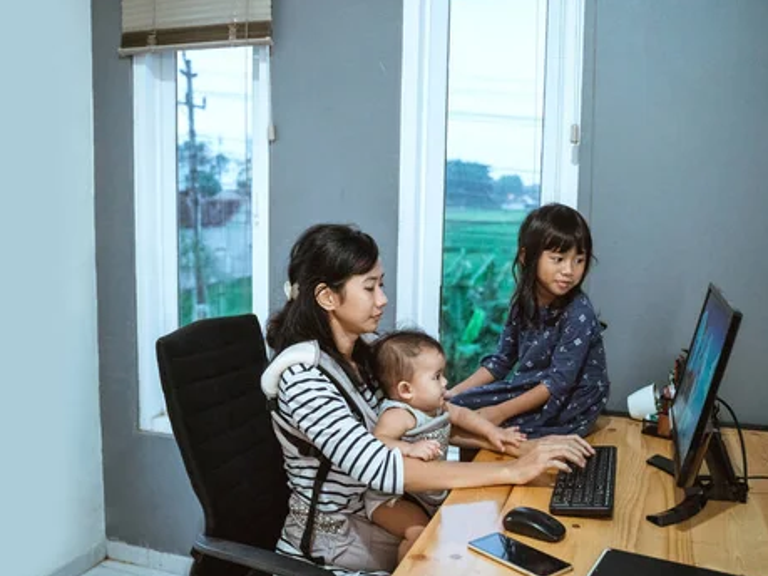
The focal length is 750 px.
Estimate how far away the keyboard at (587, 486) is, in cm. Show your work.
Edges: (596, 446), (596, 518)
Actual size ~ 14.5 cm
Size in the image = 518 - 446 = 72 px
Distance from the camera = focal length * actual size / size in the image = 750 * 14.5 / 72 = 151.0 cm
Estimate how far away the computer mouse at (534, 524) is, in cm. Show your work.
Edges: (503, 515), (565, 533)
Actual size ~ 11.3 cm
Size in the image = sqrt((565 - 503)**2 + (533 - 515)**2) = 65 px
Distance from the camera = focal length * actual size / size in the image = 750 * 11.3 / 65 = 130.4 cm
